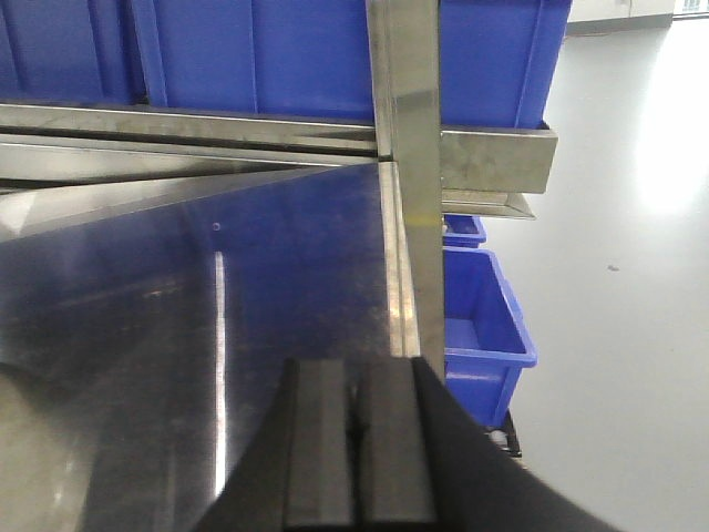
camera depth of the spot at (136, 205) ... 20.6in
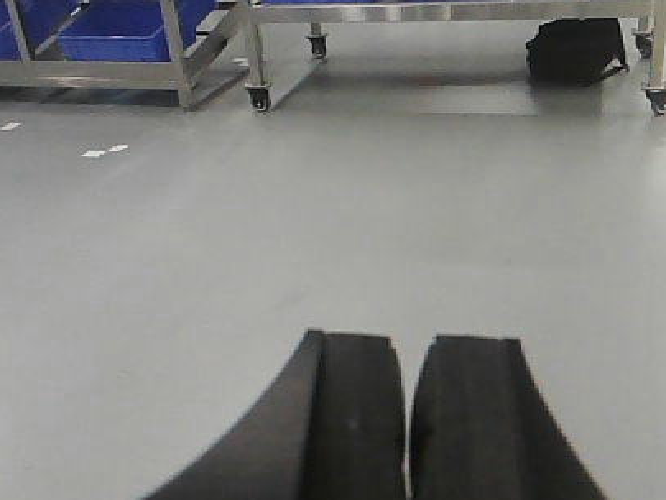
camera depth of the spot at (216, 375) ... 63.4in
